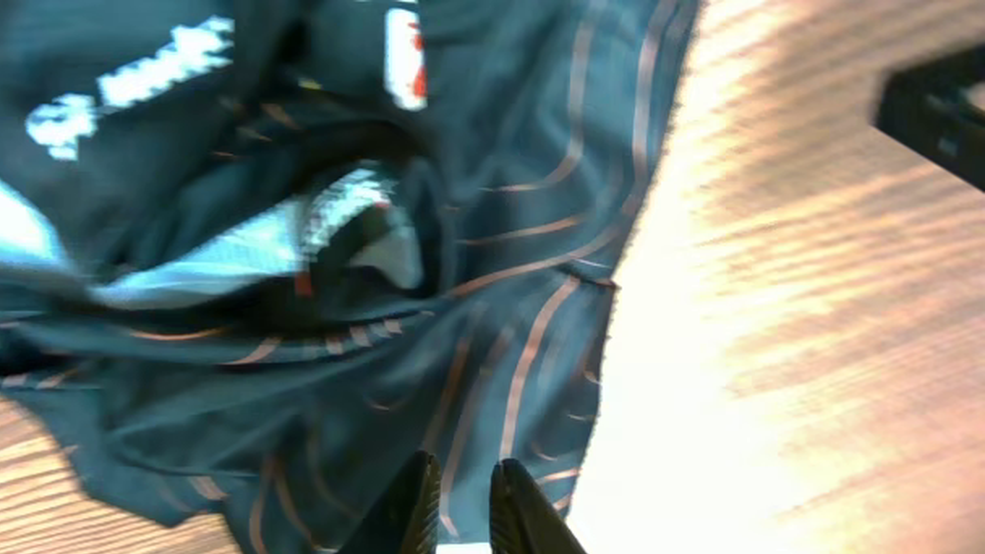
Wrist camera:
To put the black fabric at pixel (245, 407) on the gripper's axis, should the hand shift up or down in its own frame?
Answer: Down.
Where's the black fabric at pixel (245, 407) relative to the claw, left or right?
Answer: Left.
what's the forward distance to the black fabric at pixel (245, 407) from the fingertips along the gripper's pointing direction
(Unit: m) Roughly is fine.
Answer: 0.09 m.
